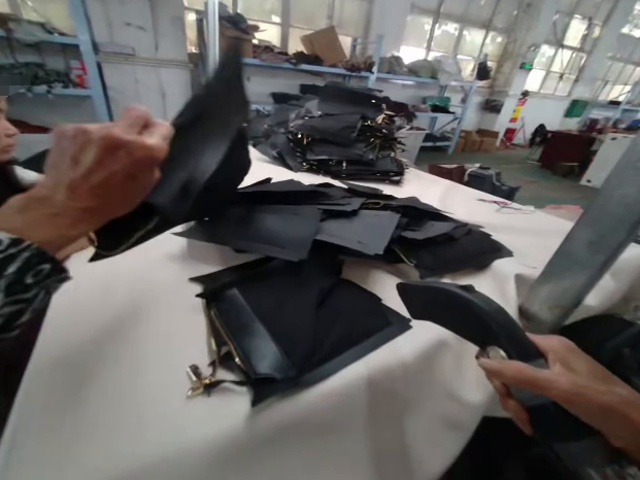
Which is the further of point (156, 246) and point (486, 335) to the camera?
point (156, 246)

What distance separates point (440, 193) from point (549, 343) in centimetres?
86.8

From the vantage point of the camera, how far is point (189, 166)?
32.3 centimetres

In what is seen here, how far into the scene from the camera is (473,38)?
4.39 metres

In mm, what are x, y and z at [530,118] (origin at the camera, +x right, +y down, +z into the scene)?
(4005, -3051, 5508)

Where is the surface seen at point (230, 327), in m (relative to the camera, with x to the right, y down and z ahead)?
(-0.118, 0.149, 0.464)

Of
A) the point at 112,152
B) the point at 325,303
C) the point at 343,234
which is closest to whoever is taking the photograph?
the point at 112,152

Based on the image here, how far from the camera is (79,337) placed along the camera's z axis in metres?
0.43

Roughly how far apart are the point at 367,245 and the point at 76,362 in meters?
0.42

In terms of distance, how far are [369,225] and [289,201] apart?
18.4 centimetres

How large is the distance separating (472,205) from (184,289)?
859 millimetres

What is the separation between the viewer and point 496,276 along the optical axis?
1.908 feet

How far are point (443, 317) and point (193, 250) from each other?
49.0 centimetres

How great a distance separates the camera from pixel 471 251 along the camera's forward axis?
634 mm

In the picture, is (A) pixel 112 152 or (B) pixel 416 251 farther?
(B) pixel 416 251

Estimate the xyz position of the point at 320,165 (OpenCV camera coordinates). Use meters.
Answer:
(0.004, -0.386, 1.195)

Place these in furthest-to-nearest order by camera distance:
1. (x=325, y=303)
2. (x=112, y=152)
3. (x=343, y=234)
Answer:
(x=343, y=234) → (x=325, y=303) → (x=112, y=152)

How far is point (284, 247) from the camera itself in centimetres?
57.3

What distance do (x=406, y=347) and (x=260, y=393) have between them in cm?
19.8

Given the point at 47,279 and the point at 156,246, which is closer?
the point at 47,279

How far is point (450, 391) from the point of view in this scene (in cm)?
46.1

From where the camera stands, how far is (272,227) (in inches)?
23.74

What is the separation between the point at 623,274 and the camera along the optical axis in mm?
701
